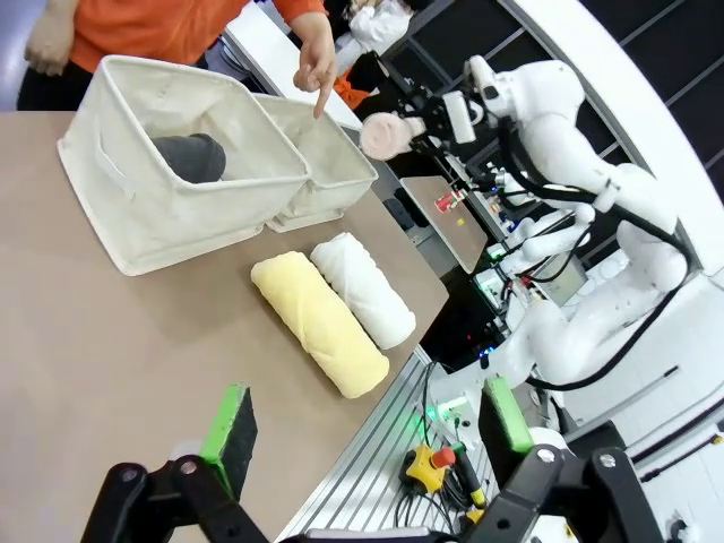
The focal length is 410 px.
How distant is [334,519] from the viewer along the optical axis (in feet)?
1.898

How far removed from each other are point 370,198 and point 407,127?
50.5cm

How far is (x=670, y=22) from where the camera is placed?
2680 mm

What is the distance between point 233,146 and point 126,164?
0.911ft

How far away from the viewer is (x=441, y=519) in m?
0.762

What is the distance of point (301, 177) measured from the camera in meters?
0.544

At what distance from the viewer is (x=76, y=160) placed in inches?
15.36

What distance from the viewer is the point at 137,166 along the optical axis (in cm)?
34.9

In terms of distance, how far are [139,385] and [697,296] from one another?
4.697m

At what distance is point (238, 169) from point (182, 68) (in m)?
0.190

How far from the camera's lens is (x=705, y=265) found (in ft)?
10.743

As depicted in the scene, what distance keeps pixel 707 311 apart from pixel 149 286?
4.436m

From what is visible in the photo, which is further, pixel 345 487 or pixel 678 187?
pixel 678 187

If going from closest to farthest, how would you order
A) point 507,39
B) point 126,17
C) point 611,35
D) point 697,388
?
1. point 126,17
2. point 697,388
3. point 611,35
4. point 507,39

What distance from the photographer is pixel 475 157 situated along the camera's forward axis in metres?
4.235

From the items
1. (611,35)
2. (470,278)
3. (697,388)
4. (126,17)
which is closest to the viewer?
(126,17)

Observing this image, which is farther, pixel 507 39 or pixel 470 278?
pixel 507 39

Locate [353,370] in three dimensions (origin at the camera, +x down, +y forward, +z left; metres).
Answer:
(0.119, 0.521, 0.009)

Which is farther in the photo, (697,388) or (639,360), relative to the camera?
(639,360)

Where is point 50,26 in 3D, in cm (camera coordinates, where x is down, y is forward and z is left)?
(-42.2, 44.3, 51.9)

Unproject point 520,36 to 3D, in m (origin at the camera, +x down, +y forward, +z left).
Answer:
(-2.589, 3.630, -1.718)

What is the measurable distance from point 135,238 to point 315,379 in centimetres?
29.2

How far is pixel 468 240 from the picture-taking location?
2241mm
